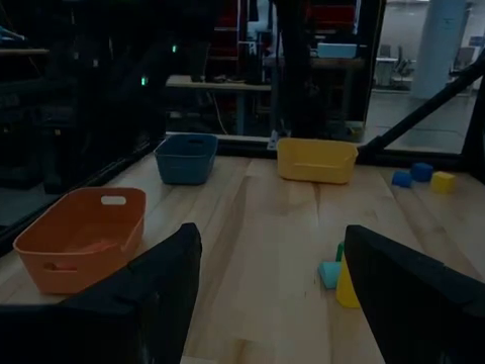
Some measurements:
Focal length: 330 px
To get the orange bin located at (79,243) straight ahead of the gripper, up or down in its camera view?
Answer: down
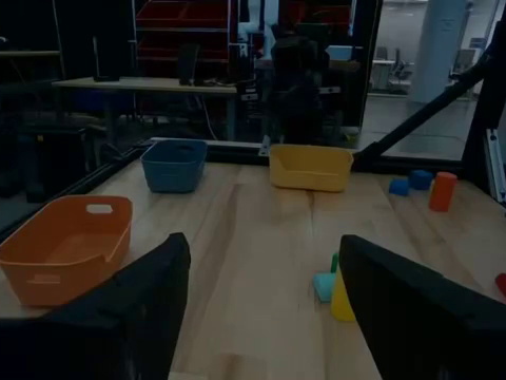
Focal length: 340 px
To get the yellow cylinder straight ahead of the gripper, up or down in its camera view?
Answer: down
